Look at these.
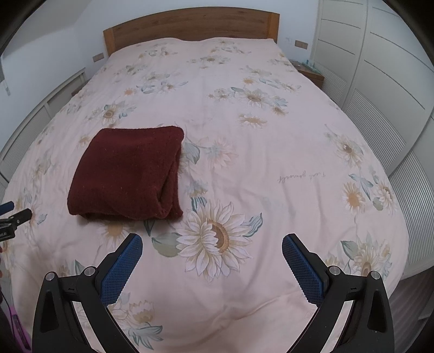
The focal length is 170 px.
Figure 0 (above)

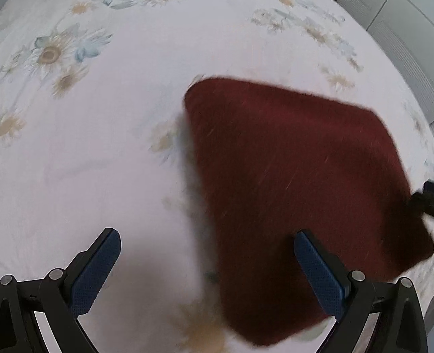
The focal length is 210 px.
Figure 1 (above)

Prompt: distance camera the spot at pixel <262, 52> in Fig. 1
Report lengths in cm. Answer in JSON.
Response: {"estimate_cm": 29.3}

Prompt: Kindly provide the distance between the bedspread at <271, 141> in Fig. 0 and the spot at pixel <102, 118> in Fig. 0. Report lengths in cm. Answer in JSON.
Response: {"estimate_cm": 61.5}

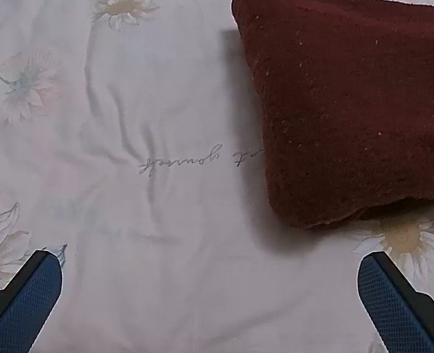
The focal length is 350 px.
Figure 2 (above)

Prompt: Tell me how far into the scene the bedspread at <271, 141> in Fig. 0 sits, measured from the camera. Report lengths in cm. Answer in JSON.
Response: {"estimate_cm": 40.9}

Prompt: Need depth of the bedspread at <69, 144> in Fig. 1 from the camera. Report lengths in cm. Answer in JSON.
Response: {"estimate_cm": 19.2}

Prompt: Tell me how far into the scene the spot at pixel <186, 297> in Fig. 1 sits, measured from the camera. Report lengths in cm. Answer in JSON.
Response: {"estimate_cm": 17.0}

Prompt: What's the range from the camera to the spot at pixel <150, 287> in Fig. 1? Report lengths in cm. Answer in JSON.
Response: {"estimate_cm": 16.8}

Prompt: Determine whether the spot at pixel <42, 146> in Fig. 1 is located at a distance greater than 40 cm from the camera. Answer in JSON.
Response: {"estimate": false}

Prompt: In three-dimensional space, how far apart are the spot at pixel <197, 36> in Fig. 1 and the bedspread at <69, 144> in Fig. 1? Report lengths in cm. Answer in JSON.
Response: {"estimate_cm": 25.7}

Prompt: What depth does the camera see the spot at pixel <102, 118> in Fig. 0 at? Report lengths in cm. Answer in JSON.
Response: {"estimate_cm": 51.2}

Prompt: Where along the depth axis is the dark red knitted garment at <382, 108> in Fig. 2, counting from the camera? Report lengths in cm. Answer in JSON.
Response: {"estimate_cm": 22.4}

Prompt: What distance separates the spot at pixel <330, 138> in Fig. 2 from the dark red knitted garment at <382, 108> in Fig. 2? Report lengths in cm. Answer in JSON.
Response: {"estimate_cm": 4.8}

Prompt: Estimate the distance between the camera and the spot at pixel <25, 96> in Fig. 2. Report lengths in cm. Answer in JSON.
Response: {"estimate_cm": 32.0}

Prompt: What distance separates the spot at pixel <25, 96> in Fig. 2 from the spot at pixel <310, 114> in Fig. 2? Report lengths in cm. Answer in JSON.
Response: {"estimate_cm": 28.3}

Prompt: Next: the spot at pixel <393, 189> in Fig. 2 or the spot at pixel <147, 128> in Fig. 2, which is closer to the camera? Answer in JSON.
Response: {"estimate": "spot at pixel <393, 189> in Fig. 2"}

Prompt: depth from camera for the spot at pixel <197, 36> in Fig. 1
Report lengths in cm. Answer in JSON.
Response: {"estimate_cm": 28.2}

